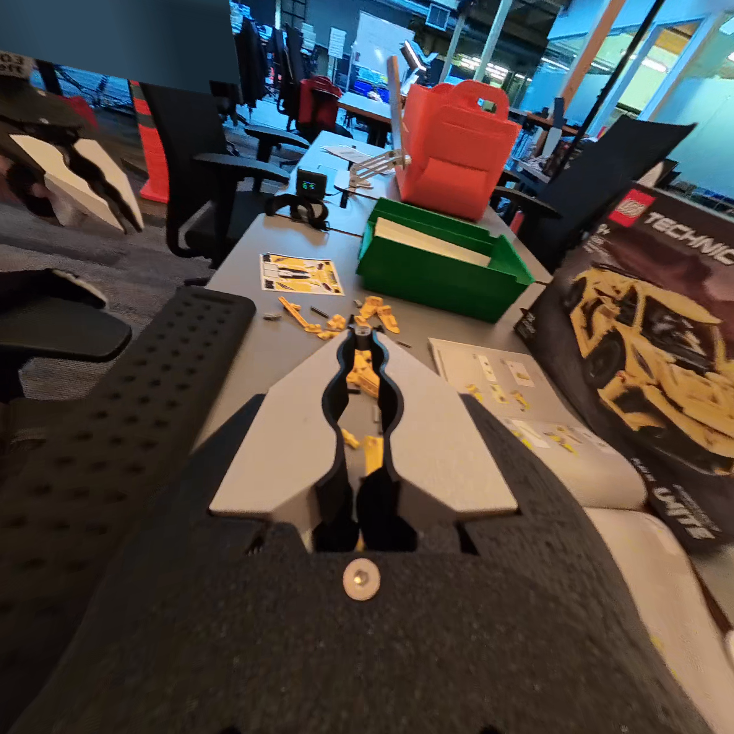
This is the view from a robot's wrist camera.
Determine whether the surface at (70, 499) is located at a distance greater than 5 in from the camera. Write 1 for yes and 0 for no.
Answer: 1
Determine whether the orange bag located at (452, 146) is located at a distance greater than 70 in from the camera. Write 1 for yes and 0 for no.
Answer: 0
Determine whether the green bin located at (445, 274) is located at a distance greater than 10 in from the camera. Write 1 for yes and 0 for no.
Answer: 1
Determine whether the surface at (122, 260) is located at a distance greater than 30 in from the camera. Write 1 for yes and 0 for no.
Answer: 1
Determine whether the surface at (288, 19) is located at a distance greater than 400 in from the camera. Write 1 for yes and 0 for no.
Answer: 0
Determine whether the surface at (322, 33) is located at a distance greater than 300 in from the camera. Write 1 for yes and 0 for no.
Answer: 0
